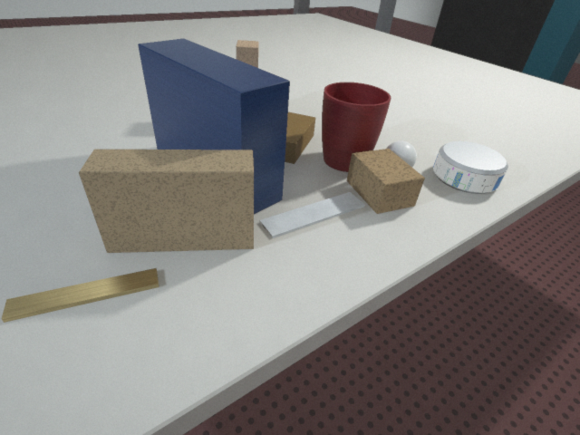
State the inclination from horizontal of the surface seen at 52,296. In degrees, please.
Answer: 0°.
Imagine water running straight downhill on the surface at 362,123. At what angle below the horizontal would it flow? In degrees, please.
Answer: 87°.
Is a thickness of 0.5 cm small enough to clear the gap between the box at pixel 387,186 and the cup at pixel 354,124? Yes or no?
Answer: Yes.
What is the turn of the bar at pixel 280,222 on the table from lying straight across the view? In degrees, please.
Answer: 31°.
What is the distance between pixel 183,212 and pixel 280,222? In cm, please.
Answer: 10.7 cm.
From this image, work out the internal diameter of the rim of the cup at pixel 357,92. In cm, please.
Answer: 7.7 cm.
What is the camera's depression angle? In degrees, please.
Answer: 38°.
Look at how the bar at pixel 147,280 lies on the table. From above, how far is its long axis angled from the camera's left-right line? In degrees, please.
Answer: 21°.
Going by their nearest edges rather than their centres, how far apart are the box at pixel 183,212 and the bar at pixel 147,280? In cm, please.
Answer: 2.4 cm.
